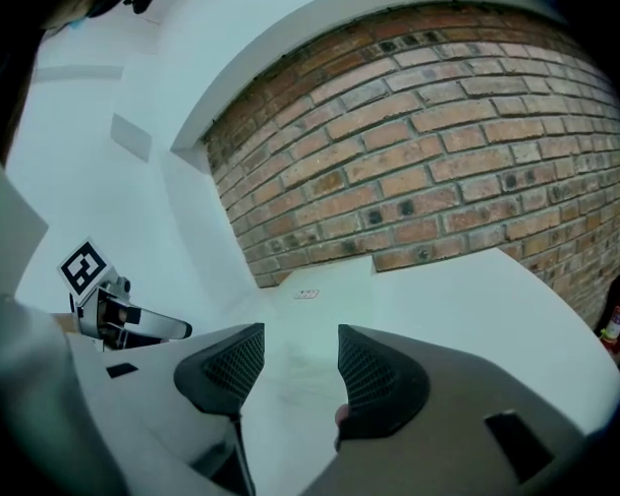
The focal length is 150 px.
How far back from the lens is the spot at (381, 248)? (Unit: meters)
0.368 meters
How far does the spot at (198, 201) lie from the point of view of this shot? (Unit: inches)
18.9 inches
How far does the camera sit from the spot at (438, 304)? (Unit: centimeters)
21.5 centimeters
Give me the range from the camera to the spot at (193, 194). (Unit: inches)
18.5 inches
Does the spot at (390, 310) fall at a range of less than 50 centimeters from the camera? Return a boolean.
true
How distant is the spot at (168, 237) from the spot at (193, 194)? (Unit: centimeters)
18.8 centimeters
